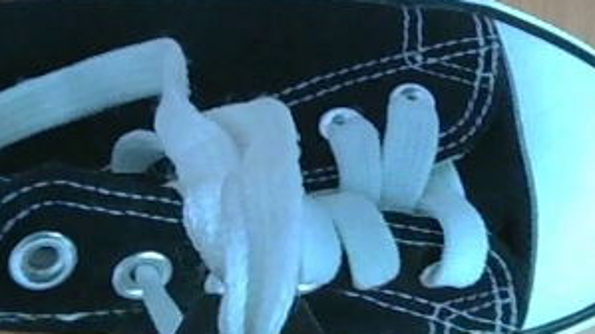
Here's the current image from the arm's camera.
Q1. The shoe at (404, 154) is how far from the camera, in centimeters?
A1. around 15.4 centimeters

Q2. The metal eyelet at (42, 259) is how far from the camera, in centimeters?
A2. around 12.0 centimeters

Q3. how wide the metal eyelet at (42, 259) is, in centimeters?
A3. around 1.0 centimeters

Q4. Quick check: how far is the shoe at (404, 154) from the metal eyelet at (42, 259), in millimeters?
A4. around 72 millimeters

